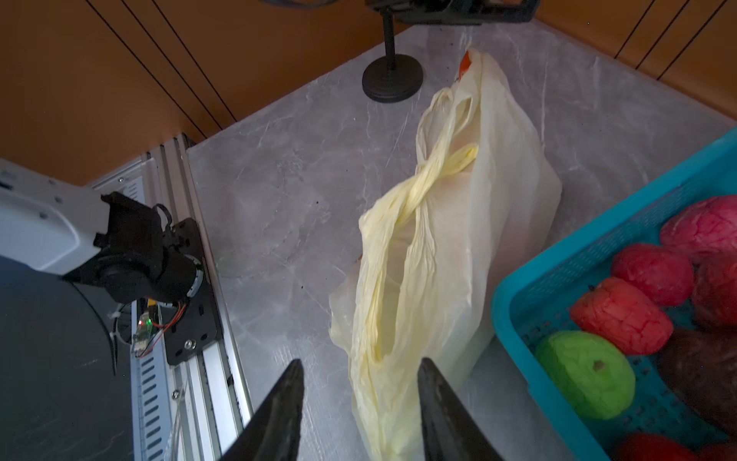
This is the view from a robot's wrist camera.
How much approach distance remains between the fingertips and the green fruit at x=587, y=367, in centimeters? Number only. 8.2
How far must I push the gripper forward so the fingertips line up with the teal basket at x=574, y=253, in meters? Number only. 0.120
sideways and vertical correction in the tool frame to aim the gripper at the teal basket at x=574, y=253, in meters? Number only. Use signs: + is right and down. (0.174, 0.026)
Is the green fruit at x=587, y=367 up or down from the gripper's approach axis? down
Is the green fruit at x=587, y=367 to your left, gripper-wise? Nope
